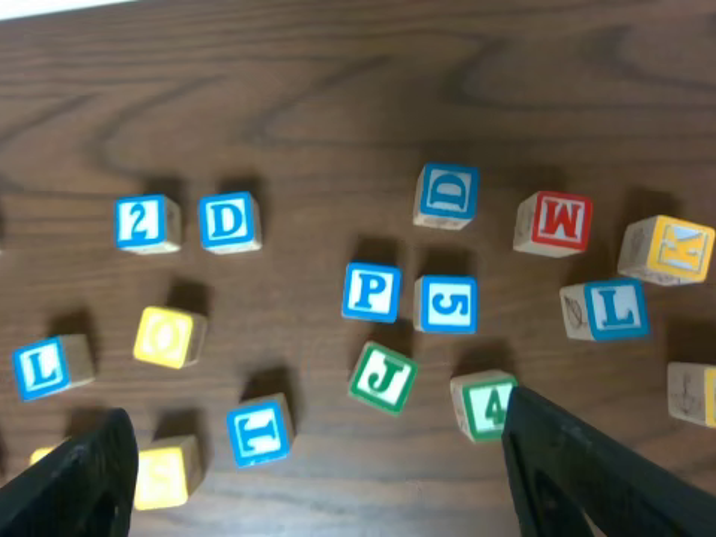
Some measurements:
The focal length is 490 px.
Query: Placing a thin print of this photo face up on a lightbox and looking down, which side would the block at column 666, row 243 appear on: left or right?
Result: Right.
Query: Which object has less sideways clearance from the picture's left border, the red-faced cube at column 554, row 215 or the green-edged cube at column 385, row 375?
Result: The green-edged cube.
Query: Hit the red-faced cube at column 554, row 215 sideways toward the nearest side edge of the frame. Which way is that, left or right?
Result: Right.
